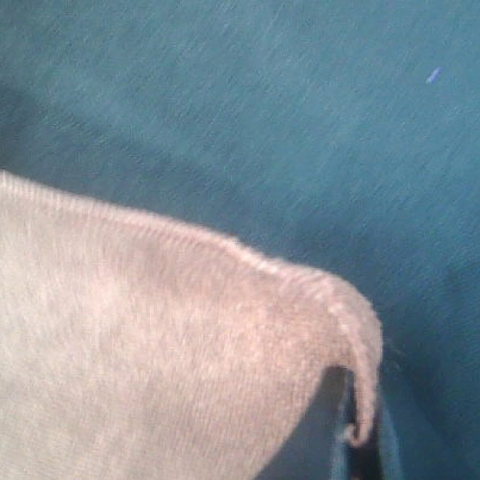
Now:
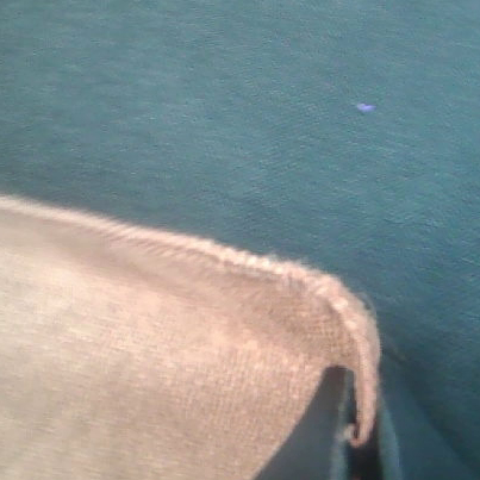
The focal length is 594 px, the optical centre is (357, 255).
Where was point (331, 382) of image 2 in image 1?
on the gripper
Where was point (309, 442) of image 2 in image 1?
on the gripper
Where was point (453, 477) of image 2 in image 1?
on the gripper
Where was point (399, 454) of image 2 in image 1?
on the gripper
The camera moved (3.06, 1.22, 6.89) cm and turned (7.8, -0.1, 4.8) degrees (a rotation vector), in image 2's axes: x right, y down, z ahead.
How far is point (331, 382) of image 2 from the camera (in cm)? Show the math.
In image 1: it moves with the camera, so can't triangulate
Depth ≈ 10.8 cm
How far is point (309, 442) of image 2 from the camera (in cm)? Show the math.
In image 1: it moves with the camera, so can't triangulate
Depth ≈ 8.8 cm
